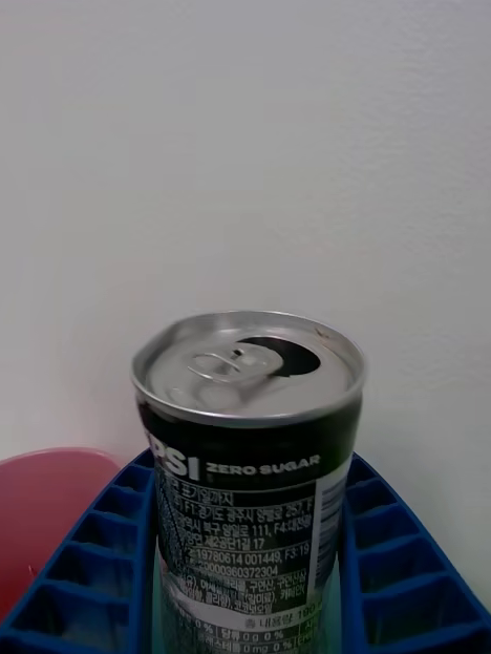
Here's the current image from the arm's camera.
Tell me how far into the scene point (165,141) sits, measured from the camera.
1: 8.9 in
2: 4.1 in
3: 19.3 in
Answer:
1
Tell me how far into the scene point (55,225) sits, measured from the camera.
1: 22.3 in
2: 47.0 in
3: 5.0 in
4: 10.6 in
Answer:
4
Tell me how far into the scene point (221,81) sits, measured from the camera.
1: 5.4 in
2: 8.1 in
Answer:
2
Tell me how far into the scene point (42,119) sits, measured from the camera.
1: 9.7 in
2: 5.6 in
Answer:
1
Tell me how far into the scene point (161,269) sits, measured from the camera.
1: 4.9 in
2: 20.1 in
3: 9.9 in
4: 40.6 in
Answer:
3
Tell me how far into the scene point (349,160) sits, measured from the camera.
1: 16.3 in
2: 7.8 in
Answer:
2
Determine whether point (215,190) is located at a distance greater than 22 in from the camera.
1: No
2: Yes
Answer:
1
